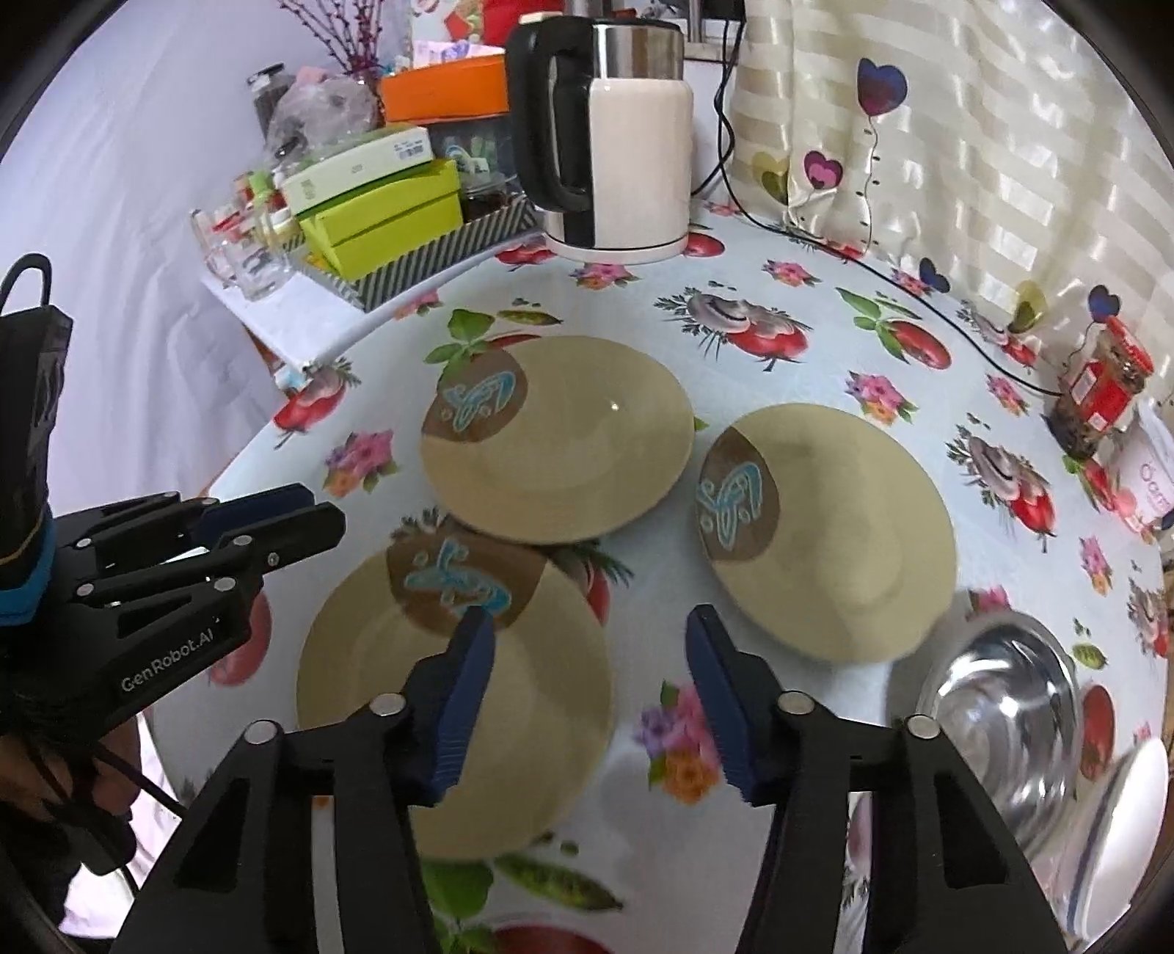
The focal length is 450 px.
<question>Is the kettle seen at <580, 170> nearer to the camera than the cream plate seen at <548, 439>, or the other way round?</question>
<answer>the cream plate</answer>
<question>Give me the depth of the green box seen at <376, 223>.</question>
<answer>0.343 metres</answer>
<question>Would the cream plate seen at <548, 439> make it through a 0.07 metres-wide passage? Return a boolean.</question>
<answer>false</answer>
